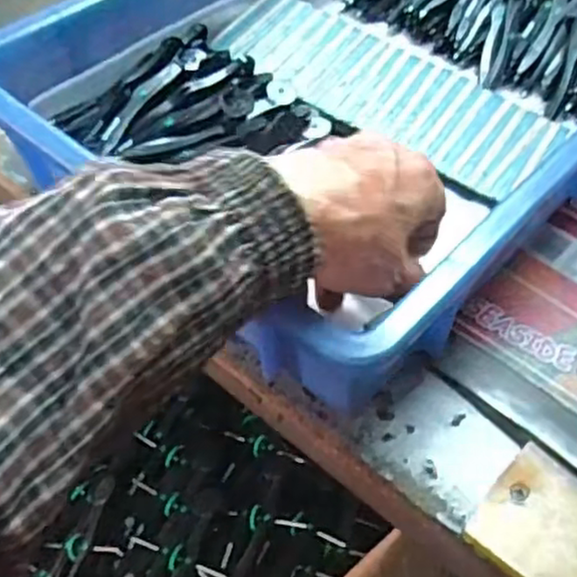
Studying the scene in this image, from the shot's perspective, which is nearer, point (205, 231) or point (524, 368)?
point (205, 231)

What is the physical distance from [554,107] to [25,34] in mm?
326

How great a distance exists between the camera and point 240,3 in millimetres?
495

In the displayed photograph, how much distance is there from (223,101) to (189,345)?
0.24 metres

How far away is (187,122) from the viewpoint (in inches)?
16.15

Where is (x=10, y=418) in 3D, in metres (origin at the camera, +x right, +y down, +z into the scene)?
(-0.073, 0.035, 0.186)

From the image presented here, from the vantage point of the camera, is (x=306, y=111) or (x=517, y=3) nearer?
(x=306, y=111)

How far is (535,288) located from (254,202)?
0.704 feet

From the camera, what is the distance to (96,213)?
0.643 feet

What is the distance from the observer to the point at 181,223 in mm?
204

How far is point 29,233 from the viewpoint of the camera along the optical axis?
7.87 inches

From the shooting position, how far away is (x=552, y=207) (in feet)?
1.33

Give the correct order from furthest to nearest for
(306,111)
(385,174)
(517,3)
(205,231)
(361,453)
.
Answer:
(517,3) → (306,111) → (361,453) → (385,174) → (205,231)

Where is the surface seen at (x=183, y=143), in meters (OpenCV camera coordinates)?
(-0.059, -0.081, 0.401)

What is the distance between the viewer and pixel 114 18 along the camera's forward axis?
0.43 metres

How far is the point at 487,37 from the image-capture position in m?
0.49

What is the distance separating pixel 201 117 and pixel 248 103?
0.03m

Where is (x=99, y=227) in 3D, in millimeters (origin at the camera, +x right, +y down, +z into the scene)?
(-51, -16, 194)

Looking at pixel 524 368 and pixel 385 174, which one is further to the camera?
pixel 524 368

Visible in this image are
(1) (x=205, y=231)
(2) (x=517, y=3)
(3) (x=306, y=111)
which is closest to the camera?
(1) (x=205, y=231)

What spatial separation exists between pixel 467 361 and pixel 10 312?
226 mm

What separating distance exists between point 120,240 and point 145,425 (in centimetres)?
35.2

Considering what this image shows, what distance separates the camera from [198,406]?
0.53m
